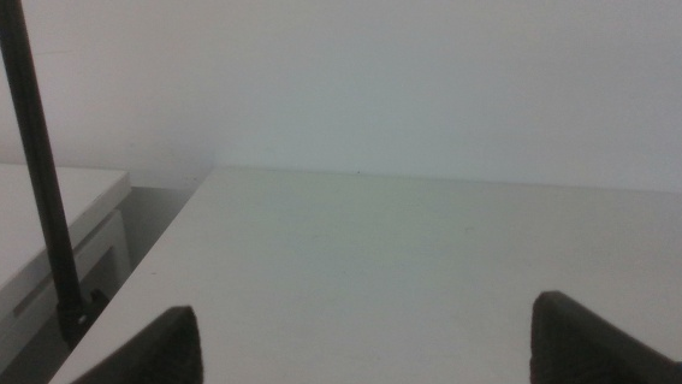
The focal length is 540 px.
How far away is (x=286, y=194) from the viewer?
0.61m

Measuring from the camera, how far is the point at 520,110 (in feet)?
1.95

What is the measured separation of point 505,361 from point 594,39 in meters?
0.36

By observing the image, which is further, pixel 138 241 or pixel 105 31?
pixel 138 241

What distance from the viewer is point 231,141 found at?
0.65 metres

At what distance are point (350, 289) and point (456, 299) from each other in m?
0.09

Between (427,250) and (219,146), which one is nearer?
(427,250)

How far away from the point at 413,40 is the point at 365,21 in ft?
0.18

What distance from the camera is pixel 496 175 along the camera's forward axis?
0.63 metres

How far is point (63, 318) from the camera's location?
466 millimetres

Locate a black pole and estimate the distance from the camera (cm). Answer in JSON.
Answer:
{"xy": [35, 161], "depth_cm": 43.5}

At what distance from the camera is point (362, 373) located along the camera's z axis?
357mm

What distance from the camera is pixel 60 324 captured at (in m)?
0.46

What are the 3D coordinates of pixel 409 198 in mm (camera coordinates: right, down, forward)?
(76, 7, 603)

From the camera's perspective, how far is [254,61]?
60.3 centimetres

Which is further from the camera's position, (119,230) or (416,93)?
(119,230)

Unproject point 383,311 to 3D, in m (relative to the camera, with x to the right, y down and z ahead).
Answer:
(0.032, 0.091, 0.417)

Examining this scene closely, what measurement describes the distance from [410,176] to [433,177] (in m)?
0.03
